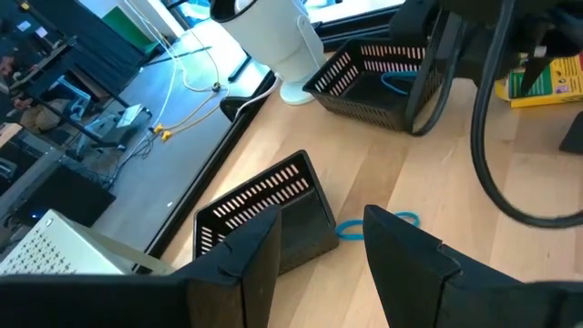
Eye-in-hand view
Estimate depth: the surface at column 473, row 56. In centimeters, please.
The surface at column 473, row 56 appears at a camera distance of 19.7 centimeters.
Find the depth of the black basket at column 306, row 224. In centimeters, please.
By my estimate, the black basket at column 306, row 224 is 33.1 centimeters from the camera.
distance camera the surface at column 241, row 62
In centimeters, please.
The camera depth at the surface at column 241, row 62 is 287.2 centimeters.
